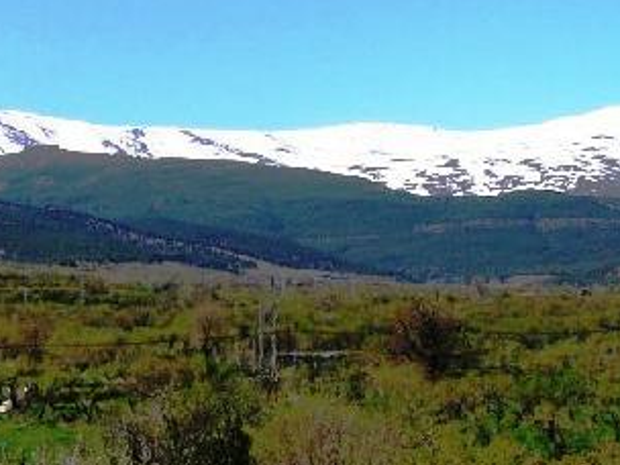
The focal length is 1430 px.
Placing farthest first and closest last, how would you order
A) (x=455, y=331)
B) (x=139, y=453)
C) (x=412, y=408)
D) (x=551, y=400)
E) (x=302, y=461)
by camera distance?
(x=455, y=331)
(x=551, y=400)
(x=412, y=408)
(x=139, y=453)
(x=302, y=461)

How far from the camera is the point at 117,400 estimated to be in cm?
5482

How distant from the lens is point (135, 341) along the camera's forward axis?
73200 millimetres

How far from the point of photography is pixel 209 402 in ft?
126

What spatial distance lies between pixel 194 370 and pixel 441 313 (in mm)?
19308

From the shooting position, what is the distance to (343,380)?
57.7 m

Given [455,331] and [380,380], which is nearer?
[380,380]

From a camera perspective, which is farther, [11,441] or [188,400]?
[11,441]

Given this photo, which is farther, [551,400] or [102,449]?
[551,400]

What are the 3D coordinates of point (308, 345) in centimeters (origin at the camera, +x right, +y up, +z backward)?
(-8, -590, -7521)

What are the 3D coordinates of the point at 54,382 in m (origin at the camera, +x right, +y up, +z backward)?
(-10.64, -6.25, -59.23)

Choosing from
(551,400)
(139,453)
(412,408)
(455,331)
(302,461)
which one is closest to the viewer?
(302,461)

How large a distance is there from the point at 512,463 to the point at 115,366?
34069 millimetres

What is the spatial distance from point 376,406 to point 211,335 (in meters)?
29.4

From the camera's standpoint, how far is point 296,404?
37864 millimetres

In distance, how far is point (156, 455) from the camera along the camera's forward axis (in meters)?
39.0

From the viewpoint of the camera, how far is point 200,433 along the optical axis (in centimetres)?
3820

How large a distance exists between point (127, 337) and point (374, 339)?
13.2 m

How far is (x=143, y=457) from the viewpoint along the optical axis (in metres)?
39.6

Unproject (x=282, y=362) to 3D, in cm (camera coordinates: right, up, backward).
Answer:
(-129, -600, -6671)

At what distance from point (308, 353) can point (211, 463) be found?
3078 cm

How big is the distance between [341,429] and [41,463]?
12.7 metres

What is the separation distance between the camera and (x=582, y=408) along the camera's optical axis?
185 feet
